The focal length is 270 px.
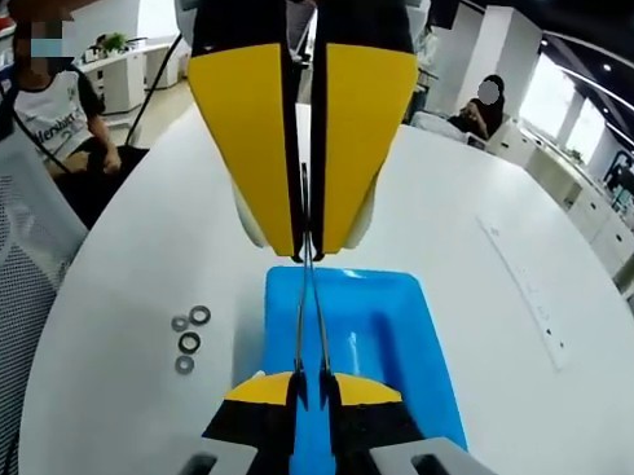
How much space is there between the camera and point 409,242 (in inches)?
13.18

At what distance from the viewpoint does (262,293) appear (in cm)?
23.9

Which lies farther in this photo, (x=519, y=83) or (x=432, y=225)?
(x=519, y=83)

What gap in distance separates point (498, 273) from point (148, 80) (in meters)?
4.528

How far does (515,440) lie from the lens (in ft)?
0.504

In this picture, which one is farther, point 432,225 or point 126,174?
point 126,174

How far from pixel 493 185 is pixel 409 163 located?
0.867ft

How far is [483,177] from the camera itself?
1.975 feet

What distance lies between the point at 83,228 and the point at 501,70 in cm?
471.1

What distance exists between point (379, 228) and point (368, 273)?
0.475ft

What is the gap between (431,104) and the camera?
12.455ft

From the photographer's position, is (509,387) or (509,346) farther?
(509,346)

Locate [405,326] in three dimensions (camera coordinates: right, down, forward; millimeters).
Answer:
(73, 73, 209)

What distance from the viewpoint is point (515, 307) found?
28.6 centimetres

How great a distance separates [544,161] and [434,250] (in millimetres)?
3138

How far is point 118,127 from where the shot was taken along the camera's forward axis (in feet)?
2.627

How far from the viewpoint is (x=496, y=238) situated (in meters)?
0.395

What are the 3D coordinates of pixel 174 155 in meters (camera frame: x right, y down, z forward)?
(-0.231, -0.135, 0.388)

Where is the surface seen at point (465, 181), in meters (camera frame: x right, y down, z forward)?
(0.328, -0.127, 0.538)

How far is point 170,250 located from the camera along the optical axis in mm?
251

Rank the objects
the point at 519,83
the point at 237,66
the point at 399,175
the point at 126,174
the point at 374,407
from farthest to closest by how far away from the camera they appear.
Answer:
the point at 519,83 > the point at 126,174 > the point at 399,175 > the point at 374,407 > the point at 237,66

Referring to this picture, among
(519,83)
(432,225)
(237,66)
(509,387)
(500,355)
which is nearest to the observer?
(237,66)

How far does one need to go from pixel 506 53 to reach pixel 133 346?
15.731 feet
